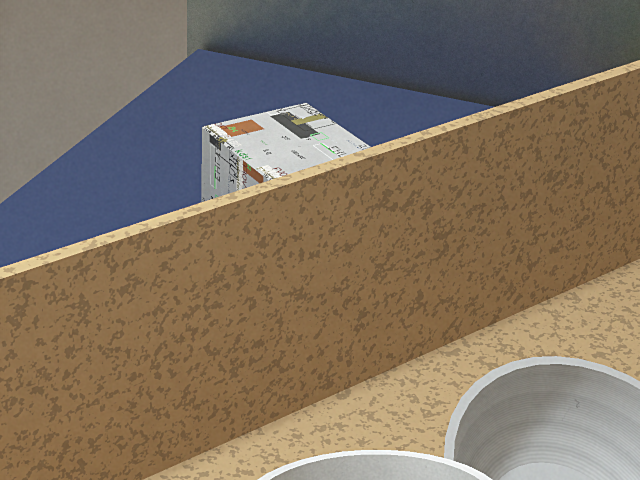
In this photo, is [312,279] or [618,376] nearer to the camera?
[618,376]

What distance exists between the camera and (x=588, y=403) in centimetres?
46.0

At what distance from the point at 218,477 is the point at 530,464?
0.174 m

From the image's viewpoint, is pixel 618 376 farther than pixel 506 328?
No

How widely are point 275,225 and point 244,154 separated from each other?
0.425 feet

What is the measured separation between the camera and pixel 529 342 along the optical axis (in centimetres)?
68.7

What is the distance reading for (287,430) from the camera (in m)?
0.619

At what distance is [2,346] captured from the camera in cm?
51.0

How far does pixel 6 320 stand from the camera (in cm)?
50.6

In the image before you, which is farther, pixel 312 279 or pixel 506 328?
pixel 506 328

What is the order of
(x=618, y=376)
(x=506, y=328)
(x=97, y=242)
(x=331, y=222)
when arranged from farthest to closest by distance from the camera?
(x=506, y=328) > (x=331, y=222) > (x=97, y=242) > (x=618, y=376)

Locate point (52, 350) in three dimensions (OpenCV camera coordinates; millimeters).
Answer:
(-99, 41, 525)

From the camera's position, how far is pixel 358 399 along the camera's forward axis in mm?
641

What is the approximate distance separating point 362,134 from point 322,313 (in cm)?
29.1

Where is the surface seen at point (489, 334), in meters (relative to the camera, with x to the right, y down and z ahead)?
(0.083, 0.046, 0.691)

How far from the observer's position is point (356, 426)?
623mm

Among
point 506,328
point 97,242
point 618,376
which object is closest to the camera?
point 618,376

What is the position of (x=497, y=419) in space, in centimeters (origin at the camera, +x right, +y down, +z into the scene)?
(5.6, 5.7, 45.1)

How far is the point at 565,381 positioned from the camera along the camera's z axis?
45.6cm

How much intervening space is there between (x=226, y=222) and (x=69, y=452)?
4.28 inches

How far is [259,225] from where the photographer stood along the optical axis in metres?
0.567

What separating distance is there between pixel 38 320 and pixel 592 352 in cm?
28.8

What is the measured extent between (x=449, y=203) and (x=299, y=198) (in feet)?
0.301
